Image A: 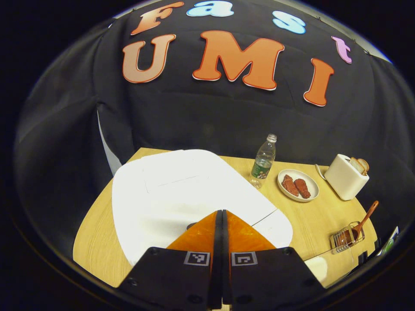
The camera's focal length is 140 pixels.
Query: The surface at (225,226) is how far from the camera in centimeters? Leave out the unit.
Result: 10.7
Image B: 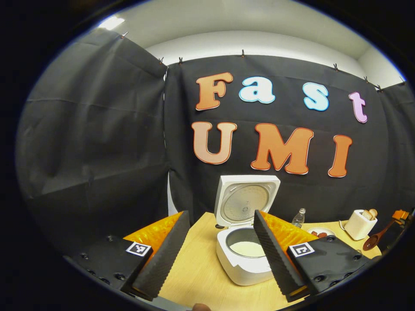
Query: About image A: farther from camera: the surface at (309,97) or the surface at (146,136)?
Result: surface at (146,136)
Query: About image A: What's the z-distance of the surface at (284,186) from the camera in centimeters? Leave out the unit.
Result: 44.7
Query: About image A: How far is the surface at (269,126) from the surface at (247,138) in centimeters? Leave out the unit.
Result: 11.8
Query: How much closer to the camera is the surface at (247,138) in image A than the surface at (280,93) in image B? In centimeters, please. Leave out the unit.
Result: 10.0
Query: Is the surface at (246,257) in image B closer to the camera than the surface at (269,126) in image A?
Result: Yes.
